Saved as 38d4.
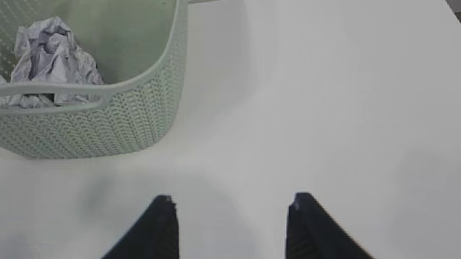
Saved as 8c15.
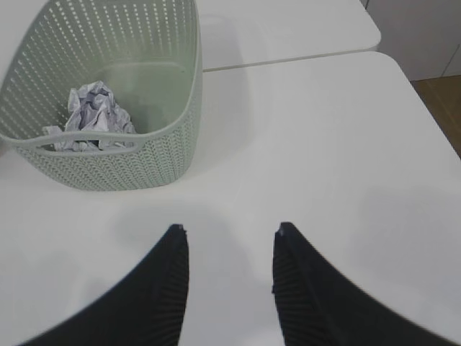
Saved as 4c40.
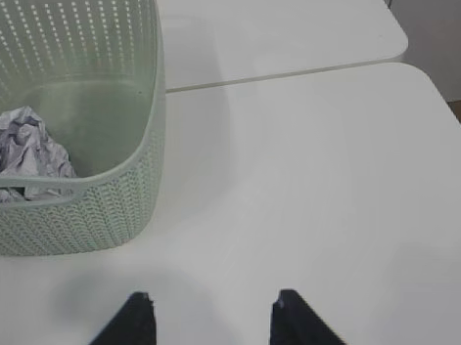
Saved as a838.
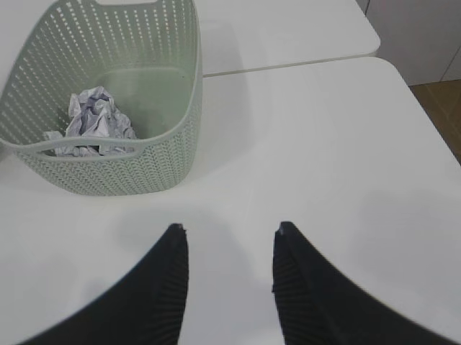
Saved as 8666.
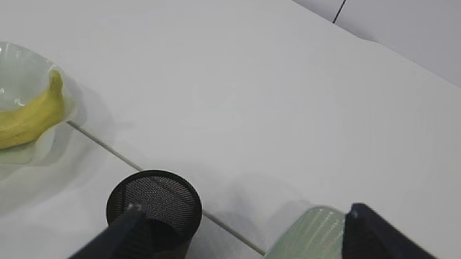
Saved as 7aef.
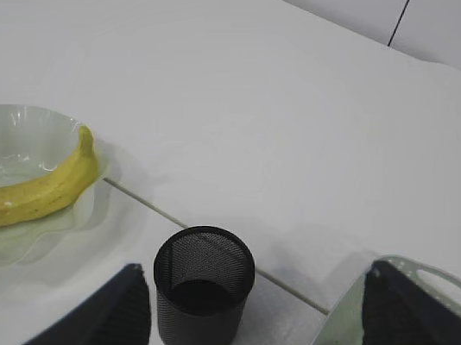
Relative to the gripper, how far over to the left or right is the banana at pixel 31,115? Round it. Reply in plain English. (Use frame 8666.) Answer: 0.24 m to the left to line up with the banana at pixel 31,115.
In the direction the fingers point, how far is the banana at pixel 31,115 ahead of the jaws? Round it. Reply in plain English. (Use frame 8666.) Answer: Around 0.32 m forward.
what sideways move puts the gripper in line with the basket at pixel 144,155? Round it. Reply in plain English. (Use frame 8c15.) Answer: 0.06 m to the left, approximately.
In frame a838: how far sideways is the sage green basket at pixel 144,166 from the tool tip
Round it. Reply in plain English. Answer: Roughly 0.06 m to the left for the sage green basket at pixel 144,166.
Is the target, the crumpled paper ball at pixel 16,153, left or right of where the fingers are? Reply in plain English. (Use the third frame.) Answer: Should be left.
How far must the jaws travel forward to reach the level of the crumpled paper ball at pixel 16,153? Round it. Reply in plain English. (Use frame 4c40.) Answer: That'd be 0.21 m.
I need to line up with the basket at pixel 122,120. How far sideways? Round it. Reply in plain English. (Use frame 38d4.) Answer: It comes to 0.06 m to the left.
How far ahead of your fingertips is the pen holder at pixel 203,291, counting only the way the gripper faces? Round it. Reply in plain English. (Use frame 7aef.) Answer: Approximately 0.26 m.
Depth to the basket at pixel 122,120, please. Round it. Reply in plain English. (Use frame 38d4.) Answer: 0.27 m or so.
